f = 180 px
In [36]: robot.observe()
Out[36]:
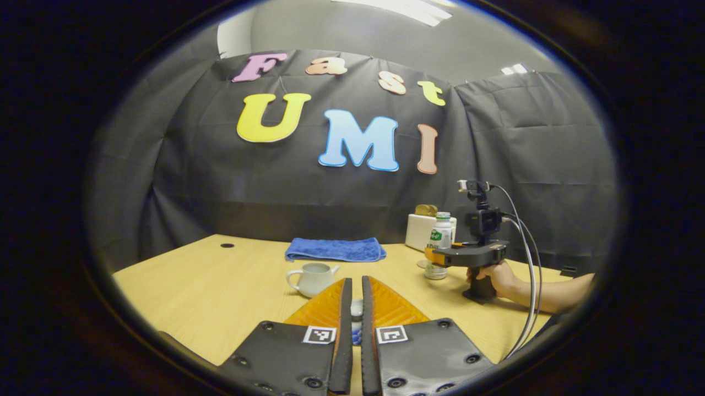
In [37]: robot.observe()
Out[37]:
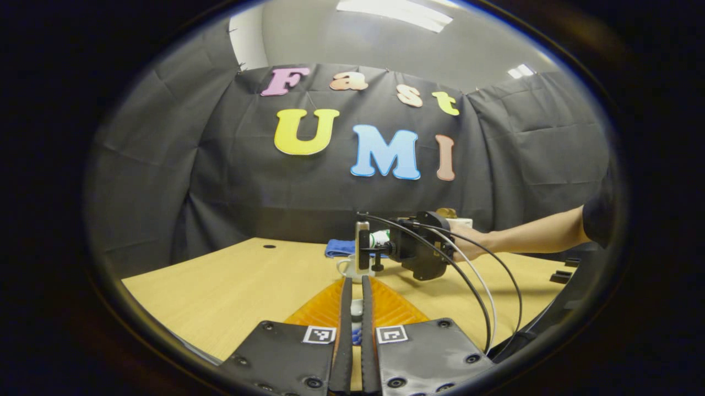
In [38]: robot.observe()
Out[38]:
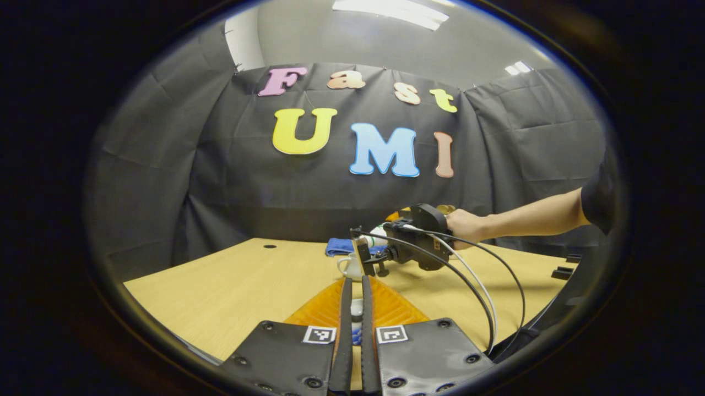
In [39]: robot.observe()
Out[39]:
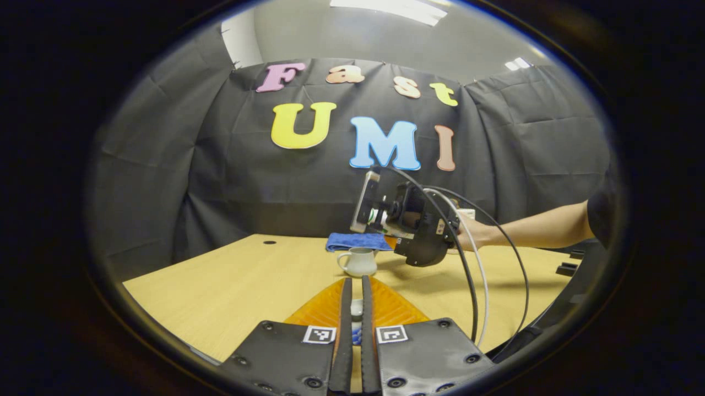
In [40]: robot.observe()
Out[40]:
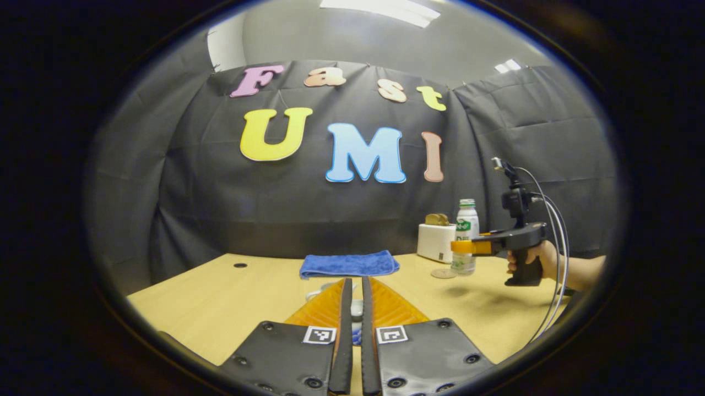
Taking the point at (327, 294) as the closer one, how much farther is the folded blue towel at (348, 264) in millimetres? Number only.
471
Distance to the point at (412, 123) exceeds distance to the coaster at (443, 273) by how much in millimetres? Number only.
359
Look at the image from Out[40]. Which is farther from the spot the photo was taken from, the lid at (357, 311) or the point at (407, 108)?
point at (407, 108)
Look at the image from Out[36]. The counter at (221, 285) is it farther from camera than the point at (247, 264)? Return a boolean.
false
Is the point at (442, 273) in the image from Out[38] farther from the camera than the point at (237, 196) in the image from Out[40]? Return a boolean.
false
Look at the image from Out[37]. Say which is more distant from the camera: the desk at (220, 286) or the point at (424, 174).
point at (424, 174)
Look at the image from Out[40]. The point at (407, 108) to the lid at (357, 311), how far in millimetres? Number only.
1084
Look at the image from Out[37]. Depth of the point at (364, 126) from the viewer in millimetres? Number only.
868
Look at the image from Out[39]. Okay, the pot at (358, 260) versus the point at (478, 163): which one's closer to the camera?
pot at (358, 260)
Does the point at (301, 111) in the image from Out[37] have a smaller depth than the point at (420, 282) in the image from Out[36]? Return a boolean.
false
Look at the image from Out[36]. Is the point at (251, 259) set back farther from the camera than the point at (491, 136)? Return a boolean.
false
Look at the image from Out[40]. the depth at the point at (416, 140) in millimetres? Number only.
835
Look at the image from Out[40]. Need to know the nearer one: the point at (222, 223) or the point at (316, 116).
point at (222, 223)
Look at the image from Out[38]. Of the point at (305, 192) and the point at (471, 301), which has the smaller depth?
point at (471, 301)
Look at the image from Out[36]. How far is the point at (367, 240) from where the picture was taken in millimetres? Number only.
708
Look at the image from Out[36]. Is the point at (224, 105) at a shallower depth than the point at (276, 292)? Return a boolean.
false
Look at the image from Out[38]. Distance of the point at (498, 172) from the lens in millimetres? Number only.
787
